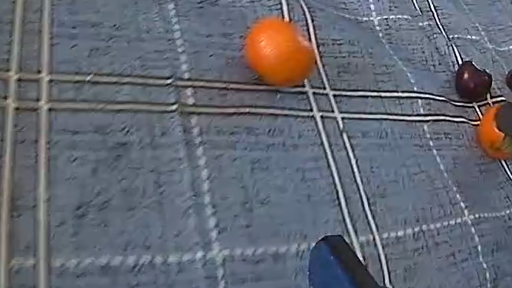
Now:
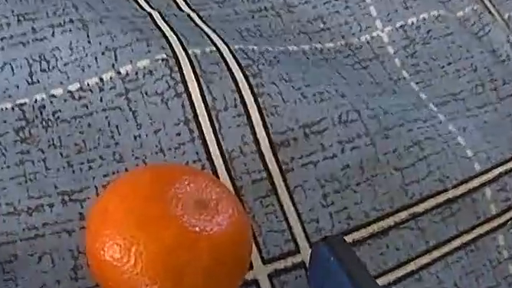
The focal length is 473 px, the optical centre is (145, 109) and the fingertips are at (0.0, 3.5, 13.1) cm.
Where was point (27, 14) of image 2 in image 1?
out of view
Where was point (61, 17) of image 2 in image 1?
out of view
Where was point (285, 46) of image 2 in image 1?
[326, 8]
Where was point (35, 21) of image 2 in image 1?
out of view
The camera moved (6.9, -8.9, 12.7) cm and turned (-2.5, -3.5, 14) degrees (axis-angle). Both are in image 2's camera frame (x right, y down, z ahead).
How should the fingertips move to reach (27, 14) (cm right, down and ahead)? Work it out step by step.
In image 1: out of view, so can't triangulate
Depth ≈ 15.3 cm
Right of the camera ≈ -3.9 cm
Down from the camera ≈ -3.2 cm
Offset = (right, down, depth) - fingertips = (-3.9, -3.2, 15.3) - (0.0, 3.5, 13.1) = (-3.9, -6.7, 2.2) cm
Between the fingers? no
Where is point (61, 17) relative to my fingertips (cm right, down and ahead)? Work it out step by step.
In image 1: out of view, so can't triangulate
Depth ≈ 15.4 cm
Right of the camera = (x - centre x) × depth / focal length = (61 - 145) × 15.4 / 473 = -2.7 cm
Down from the camera = (y - centre y) × depth / focal length = (17 - 109) × 15.4 / 473 = -3.0 cm
Offset = (right, down, depth) - fingertips = (-2.7, -3.0, 15.4) - (0.0, 3.5, 13.1) = (-2.7, -6.5, 2.3) cm
Between the fingers? no
